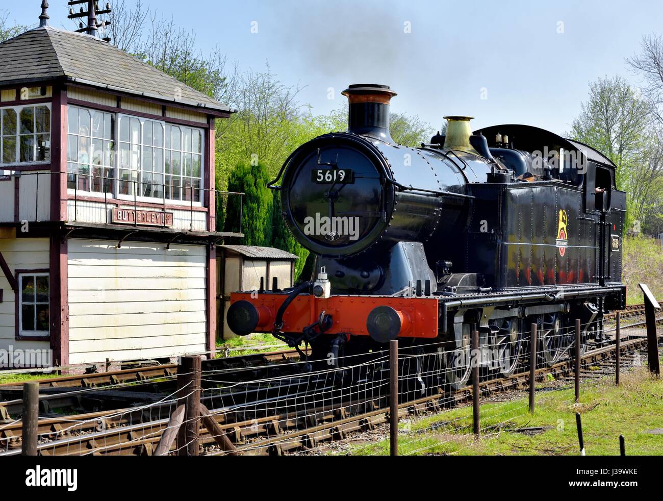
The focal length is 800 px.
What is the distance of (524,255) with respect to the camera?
11609 millimetres

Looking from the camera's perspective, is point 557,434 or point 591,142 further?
point 591,142

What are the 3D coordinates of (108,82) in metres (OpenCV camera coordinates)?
(-3.96, -2.98, 14.23)

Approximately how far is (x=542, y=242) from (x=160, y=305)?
24.3ft

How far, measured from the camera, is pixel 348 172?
32.3 feet

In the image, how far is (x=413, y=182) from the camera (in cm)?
998

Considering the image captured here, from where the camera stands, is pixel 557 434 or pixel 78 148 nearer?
pixel 557 434

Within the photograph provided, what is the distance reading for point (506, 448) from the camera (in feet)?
24.5

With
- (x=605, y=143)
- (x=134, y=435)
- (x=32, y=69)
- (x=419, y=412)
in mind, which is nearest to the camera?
(x=134, y=435)

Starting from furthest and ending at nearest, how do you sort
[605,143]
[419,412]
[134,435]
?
[605,143] > [419,412] > [134,435]

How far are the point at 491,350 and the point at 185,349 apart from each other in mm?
7048

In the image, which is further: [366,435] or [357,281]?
[357,281]

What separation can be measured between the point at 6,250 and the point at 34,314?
130 cm

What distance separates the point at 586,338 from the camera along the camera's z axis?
1435 cm

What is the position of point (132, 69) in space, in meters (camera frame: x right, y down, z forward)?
(-3.93, -3.59, 15.85)

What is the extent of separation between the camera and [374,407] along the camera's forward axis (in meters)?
8.75

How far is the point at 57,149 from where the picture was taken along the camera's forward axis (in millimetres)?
13609

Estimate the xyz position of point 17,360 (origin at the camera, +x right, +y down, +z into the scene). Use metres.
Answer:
(-5.40, 1.90, 13.76)

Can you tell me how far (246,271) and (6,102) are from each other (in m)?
5.98

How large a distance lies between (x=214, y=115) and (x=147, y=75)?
1.56m

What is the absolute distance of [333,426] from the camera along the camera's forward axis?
793cm

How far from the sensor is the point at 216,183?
2878cm

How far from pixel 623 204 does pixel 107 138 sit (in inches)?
397
